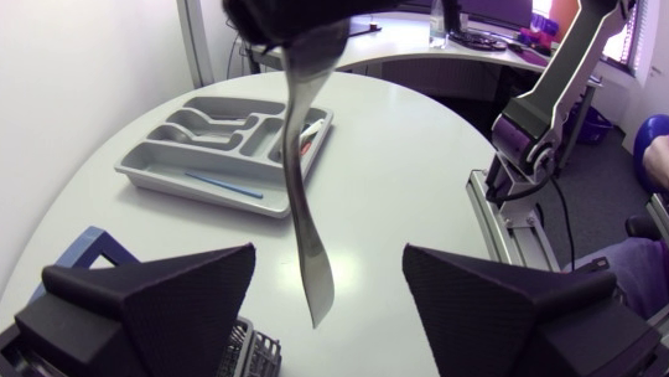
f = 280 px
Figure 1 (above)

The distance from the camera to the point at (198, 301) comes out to 63 mm.
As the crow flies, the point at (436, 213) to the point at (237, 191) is 307 mm.
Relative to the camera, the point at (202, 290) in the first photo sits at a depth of 65 mm.
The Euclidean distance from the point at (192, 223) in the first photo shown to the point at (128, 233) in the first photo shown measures 125 mm.
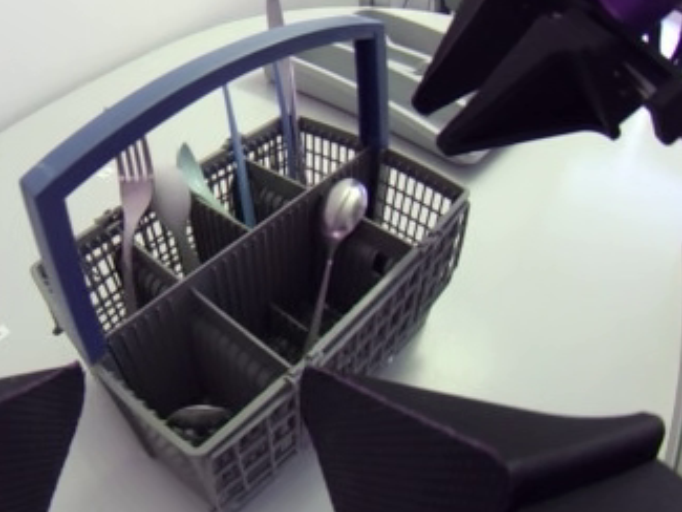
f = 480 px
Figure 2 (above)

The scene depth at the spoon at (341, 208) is 276 mm.
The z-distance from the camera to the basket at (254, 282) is 269 mm.
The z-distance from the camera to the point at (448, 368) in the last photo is 334 mm.
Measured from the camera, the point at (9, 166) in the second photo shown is 490 mm away.
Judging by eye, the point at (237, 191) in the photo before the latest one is 428 mm from the camera.
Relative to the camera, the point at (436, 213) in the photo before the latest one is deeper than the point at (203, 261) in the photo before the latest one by 320 mm.
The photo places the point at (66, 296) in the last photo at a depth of 153 mm.
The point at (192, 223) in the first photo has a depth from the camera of 381 mm.
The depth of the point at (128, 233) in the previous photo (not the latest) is 363 mm.
